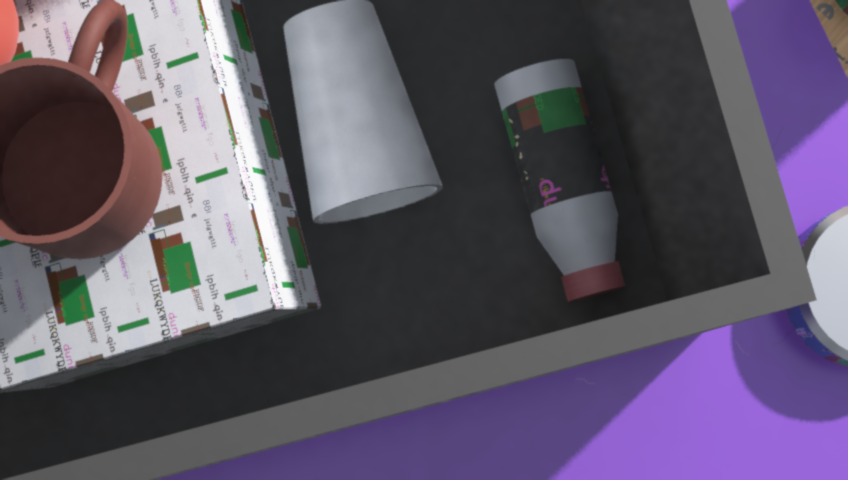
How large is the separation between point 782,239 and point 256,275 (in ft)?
0.787

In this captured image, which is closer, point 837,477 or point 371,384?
point 371,384

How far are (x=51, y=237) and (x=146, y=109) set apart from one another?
113 millimetres

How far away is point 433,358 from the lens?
2.454 feet

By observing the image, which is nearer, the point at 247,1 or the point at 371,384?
the point at 371,384

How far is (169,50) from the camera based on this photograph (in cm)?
66.8

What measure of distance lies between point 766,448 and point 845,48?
218mm

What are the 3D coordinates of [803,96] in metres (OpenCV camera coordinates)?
(0.203, -0.077, 0.768)

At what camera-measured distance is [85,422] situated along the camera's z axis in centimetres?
74.4

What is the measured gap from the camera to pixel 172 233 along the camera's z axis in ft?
2.177

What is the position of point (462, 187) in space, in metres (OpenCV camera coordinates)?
(0.020, -0.028, 0.759)

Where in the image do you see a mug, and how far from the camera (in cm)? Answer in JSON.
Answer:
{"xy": [75, 148], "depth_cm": 66.2}

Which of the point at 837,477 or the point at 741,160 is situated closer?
the point at 741,160

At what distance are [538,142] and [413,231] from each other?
0.085 metres

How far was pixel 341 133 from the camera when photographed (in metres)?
0.698

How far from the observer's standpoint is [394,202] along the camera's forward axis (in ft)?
2.471

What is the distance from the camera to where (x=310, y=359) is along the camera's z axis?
74.8 centimetres

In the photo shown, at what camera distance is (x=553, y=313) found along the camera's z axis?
751mm
